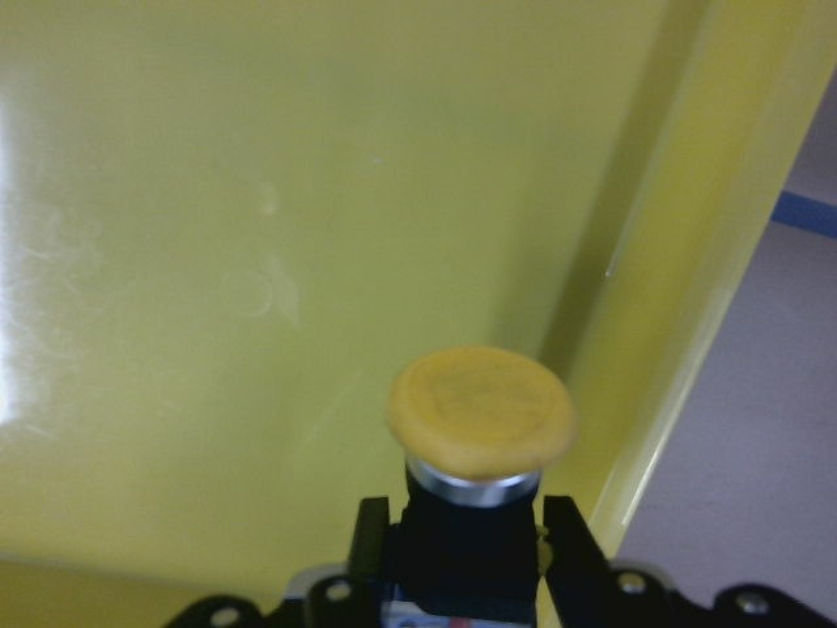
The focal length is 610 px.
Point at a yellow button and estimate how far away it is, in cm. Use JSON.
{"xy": [480, 412], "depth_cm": 12.6}
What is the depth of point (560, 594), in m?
0.129
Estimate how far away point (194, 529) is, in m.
0.209
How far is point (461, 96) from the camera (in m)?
0.169
